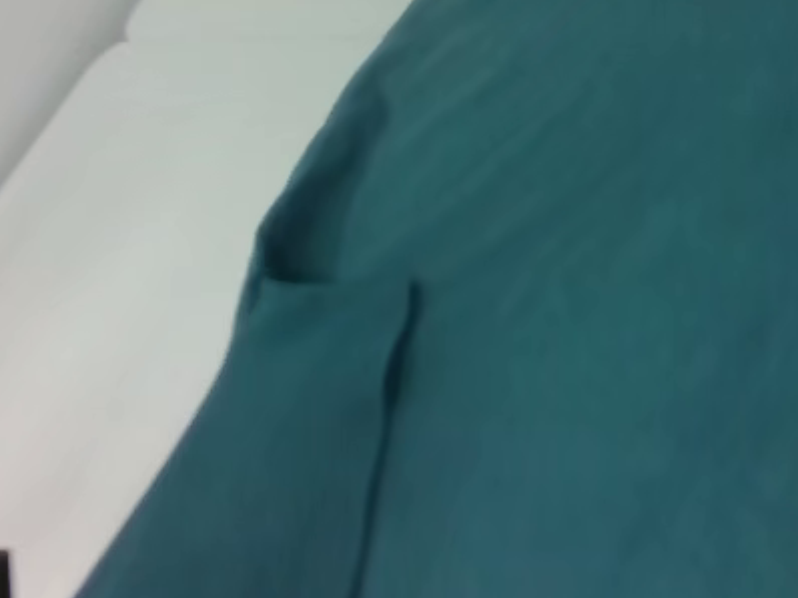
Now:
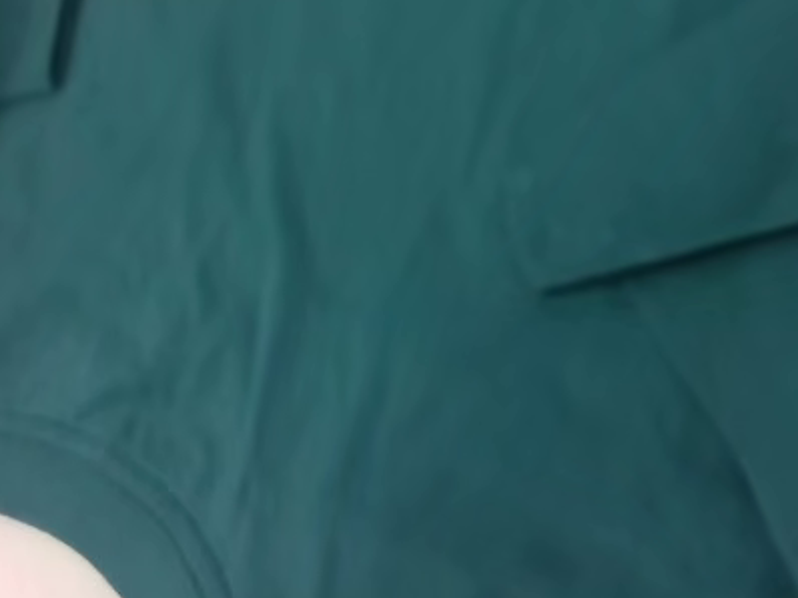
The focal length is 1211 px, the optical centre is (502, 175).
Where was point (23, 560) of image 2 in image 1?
out of view
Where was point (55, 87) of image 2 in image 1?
out of view
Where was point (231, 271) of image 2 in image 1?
out of view
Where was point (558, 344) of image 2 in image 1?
out of view
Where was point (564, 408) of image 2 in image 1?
out of view
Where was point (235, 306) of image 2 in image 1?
out of view
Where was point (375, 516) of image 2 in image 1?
out of view
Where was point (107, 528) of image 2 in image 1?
out of view
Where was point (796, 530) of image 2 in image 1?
out of view
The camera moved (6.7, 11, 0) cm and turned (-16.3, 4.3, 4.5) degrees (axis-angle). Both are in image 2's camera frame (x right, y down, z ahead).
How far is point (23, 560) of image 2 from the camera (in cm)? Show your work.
In image 1: out of view, so can't triangulate
Estimated depth ≈ 33.8 cm
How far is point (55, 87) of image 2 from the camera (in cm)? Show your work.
In image 1: out of view, so can't triangulate
Estimated depth ≈ 40.7 cm
